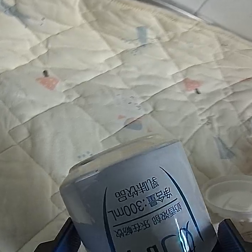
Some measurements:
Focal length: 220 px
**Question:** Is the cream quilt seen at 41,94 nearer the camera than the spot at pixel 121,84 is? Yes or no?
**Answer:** yes

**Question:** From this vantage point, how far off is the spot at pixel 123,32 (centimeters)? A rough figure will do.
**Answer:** 25cm or so.

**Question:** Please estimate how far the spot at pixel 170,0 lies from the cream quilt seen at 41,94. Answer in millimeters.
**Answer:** Roughly 203mm in a straight line.

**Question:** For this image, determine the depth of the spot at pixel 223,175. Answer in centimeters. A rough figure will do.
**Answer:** 27cm, roughly.

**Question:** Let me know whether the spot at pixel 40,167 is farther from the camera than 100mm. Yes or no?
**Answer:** yes

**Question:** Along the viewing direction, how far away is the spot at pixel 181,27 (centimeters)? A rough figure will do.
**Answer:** About 26cm.

